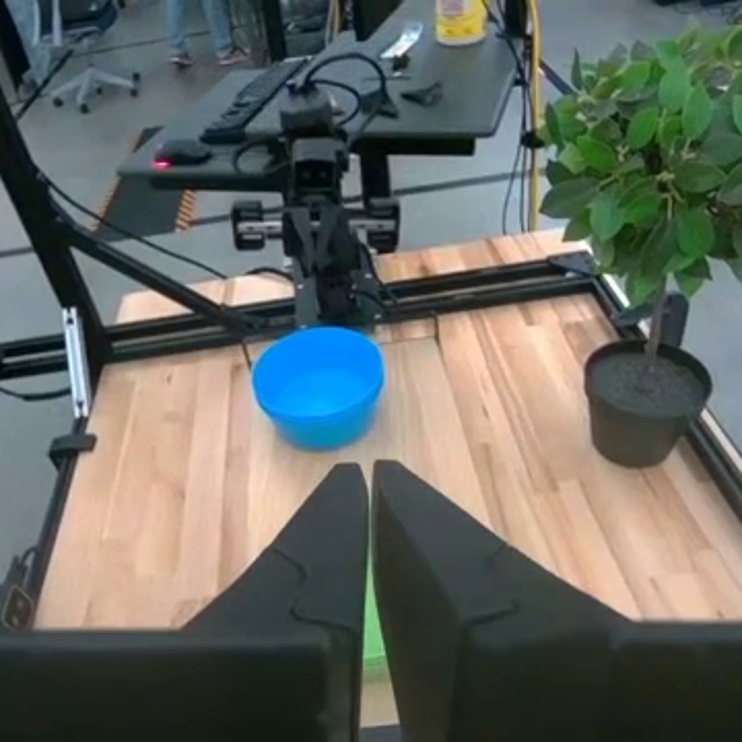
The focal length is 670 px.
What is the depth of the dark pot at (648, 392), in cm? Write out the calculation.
True size ≈ 11.0 cm
Edge pixels: (648, 359), (648, 464)
Size in the image = 464 - 359 = 105 px
Depth = focal length * true size / size in the image = 670 * 11.0 / 105 = 70.2 cm
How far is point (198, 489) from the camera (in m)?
0.789
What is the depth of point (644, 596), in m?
0.613
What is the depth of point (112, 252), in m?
0.886
